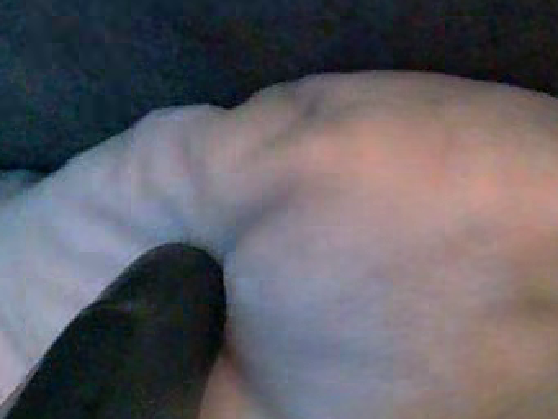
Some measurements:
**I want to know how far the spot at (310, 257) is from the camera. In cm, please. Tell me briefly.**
The spot at (310, 257) is at a depth of 8.1 cm.

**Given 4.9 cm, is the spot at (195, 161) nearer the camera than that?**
Nope

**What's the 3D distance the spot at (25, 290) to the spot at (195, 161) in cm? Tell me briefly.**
The spot at (25, 290) and the spot at (195, 161) are 5.6 cm apart.

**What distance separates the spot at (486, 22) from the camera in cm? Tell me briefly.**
The depth of the spot at (486, 22) is 8.4 cm.

